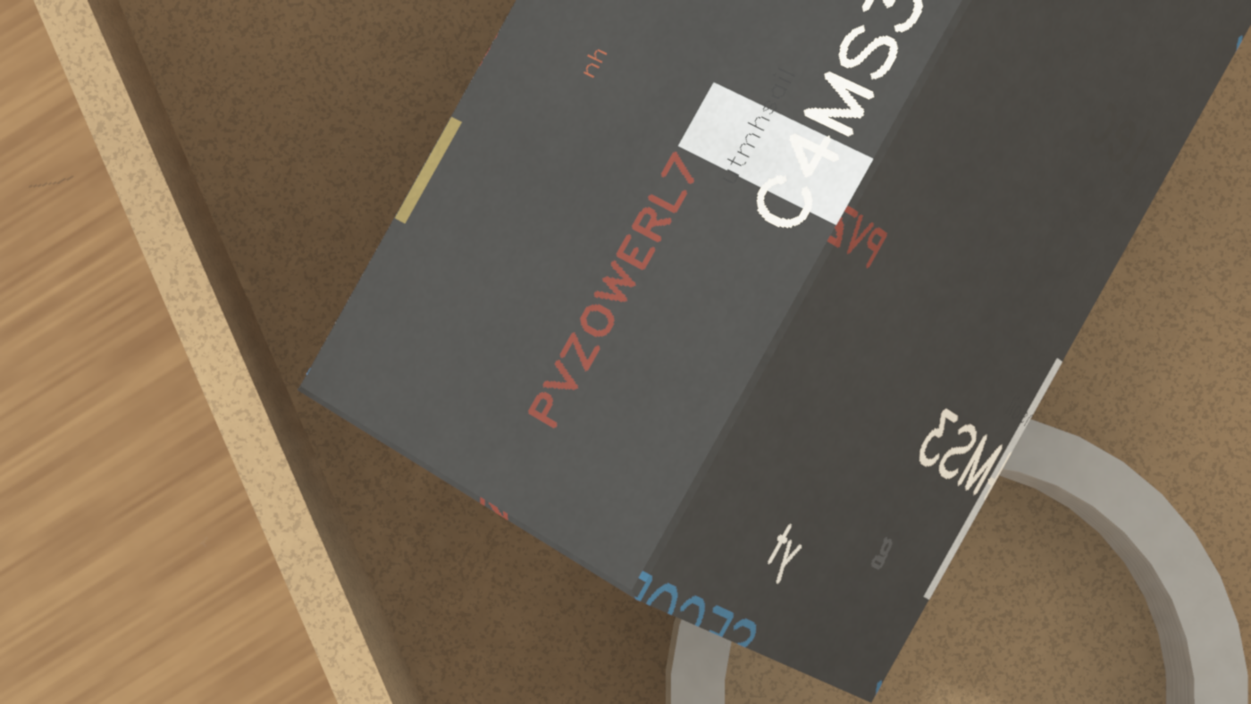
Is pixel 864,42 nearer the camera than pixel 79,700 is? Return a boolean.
True

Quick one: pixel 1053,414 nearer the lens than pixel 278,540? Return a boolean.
False

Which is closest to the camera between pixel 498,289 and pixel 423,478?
Pixel 498,289.

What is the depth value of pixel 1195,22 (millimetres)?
478 mm.

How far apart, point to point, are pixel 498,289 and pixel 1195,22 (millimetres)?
113 mm.

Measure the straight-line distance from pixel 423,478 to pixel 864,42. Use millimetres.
137 mm.

